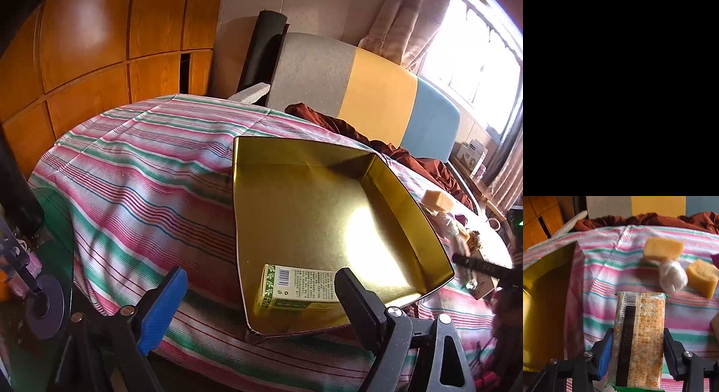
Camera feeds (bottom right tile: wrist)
If I drew a straight line from the long cracker packet seen at (640, 338) to the wrapped ball seen at (671, 276), how long would it be? Close to 112 mm.
Depth of the tablecloth seen at (689, 318) from the viewer? Around 153 mm.
Need to know the nearer one: the long cracker packet seen at (640, 338) or the wrapped ball seen at (671, 276). Closer: the long cracker packet
